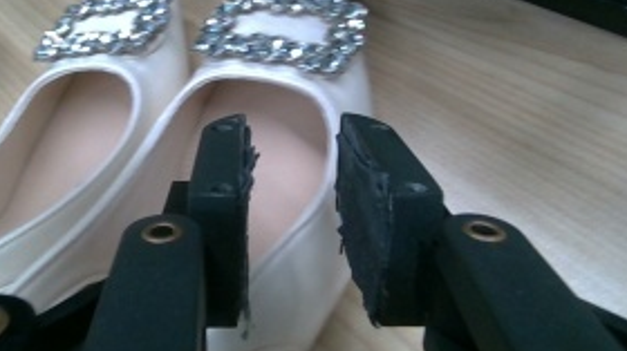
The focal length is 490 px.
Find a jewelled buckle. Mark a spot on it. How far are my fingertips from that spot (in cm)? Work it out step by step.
Where the fingertips would meet: pixel (292, 157), depth ≈ 11.2 cm
Jewelled buckle: pixel (319, 57), depth ≈ 15.8 cm
Forward = object depth - fingertip depth = 15.8 - 11.2 = 4.6 cm
Right of the fingertips ≈ 1.2 cm
Down from the fingertips ≈ -3.0 cm
Straight-line distance = √(forward² + right² + down²) = √(4.6² + 1.2² + (-3.0)²) = 5.6 cm
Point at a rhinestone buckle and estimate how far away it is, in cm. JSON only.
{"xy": [66, 43], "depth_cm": 19.6}
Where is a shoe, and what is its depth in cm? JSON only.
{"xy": [54, 157], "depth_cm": 21.8}
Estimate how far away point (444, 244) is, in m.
0.071
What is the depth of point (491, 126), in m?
0.173
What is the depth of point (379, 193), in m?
0.079
